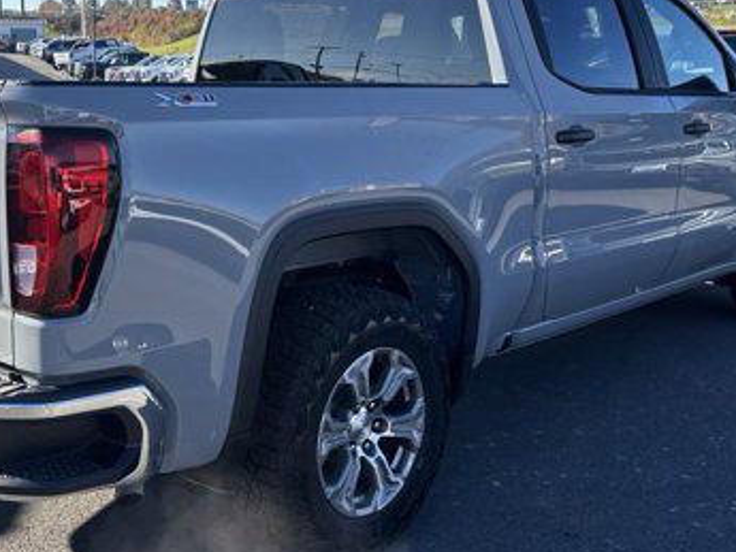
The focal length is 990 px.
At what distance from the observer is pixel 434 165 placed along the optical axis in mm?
3214

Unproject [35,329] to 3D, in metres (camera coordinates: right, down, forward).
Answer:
(-0.78, 0.13, 2.27)

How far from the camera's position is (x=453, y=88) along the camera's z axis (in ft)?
10.9

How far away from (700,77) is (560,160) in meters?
1.48

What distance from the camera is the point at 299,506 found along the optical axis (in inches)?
115

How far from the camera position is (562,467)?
3975mm

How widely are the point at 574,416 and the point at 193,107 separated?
2642mm

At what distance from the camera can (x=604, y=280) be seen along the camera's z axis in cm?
427

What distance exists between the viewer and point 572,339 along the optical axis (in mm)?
5670

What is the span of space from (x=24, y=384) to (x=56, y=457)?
7.9 inches

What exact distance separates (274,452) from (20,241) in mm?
976

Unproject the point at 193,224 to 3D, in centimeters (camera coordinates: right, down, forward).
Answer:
(-44, -13, 246)

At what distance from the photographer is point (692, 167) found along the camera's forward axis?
473 centimetres

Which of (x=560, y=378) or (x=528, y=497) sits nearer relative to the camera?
(x=528, y=497)

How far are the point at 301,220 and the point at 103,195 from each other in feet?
2.14

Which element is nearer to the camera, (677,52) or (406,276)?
(406,276)

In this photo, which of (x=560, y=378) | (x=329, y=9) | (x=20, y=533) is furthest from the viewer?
(x=560, y=378)

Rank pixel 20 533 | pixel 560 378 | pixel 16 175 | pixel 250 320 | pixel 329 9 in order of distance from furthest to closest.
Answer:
pixel 560 378 → pixel 329 9 → pixel 20 533 → pixel 250 320 → pixel 16 175

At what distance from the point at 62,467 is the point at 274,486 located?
0.68 meters

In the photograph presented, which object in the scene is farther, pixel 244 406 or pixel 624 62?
pixel 624 62

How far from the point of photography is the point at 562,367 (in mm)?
5182

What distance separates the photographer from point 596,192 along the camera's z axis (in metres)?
4.06

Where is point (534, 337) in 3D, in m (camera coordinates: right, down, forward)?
(0.65, 0.24, 3.99)
